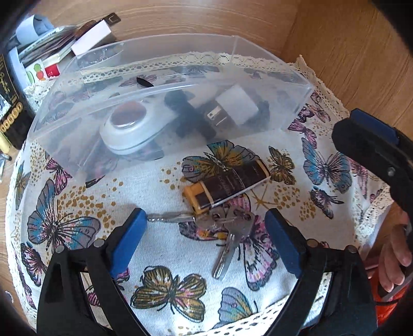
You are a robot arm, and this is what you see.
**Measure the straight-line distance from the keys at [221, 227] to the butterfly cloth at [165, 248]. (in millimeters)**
46 mm.

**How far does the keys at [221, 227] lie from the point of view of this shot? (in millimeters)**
115 mm.

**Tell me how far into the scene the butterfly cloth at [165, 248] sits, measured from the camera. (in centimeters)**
10.1 cm.

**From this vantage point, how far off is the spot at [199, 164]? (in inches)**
5.5 in.

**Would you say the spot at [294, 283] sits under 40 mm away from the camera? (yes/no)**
No.

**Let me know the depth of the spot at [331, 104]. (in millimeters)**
252 mm.

